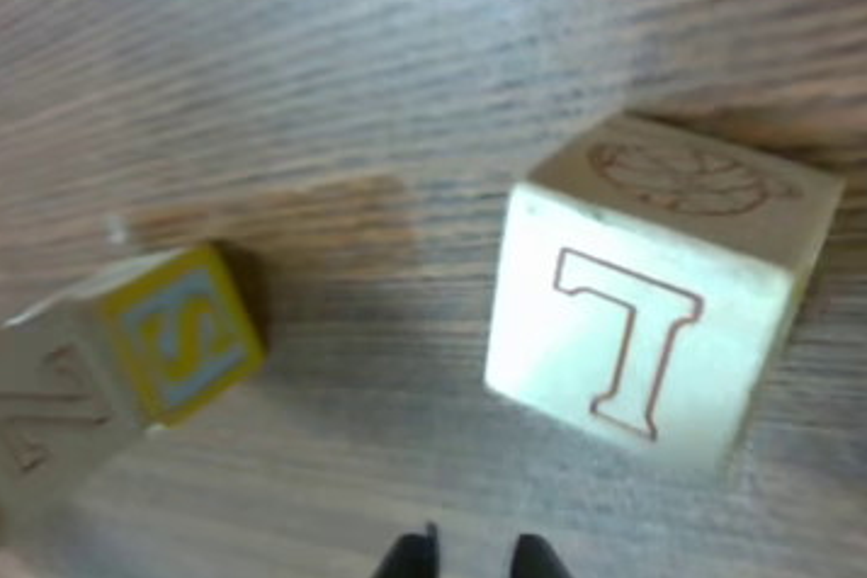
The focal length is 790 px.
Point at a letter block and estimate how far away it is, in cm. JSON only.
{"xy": [666, 222], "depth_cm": 8.1}
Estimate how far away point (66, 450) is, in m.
0.140
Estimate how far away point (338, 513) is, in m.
0.188
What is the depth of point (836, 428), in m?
0.110
